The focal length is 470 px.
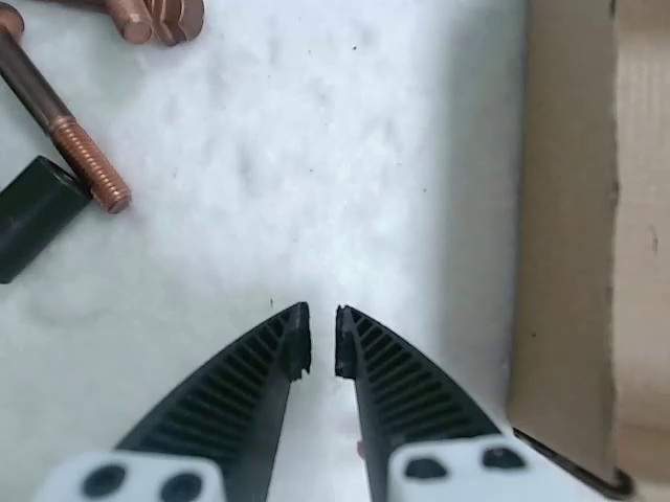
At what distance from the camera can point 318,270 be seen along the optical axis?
0.172 meters

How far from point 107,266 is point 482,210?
13.8 cm

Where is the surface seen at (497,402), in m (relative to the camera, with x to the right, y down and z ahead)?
(0.056, 0.055, 0.174)

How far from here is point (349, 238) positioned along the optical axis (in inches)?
6.88

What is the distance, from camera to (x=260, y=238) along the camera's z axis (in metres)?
0.171

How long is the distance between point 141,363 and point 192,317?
23 millimetres

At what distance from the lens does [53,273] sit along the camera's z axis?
6.50 inches

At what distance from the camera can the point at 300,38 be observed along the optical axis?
0.179 meters

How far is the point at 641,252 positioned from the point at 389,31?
131 mm

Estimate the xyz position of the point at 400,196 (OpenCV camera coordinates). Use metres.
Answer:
(0.021, -0.021, 0.178)

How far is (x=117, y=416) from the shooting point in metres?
0.161

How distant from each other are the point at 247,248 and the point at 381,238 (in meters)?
0.049

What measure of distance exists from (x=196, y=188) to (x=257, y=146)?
2.7 cm

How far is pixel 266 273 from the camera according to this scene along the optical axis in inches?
6.70

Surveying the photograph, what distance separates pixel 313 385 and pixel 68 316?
0.088 m

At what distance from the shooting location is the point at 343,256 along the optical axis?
0.174m

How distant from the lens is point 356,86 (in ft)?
0.589

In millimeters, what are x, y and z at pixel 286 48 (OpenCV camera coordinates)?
(-22, -76, 178)
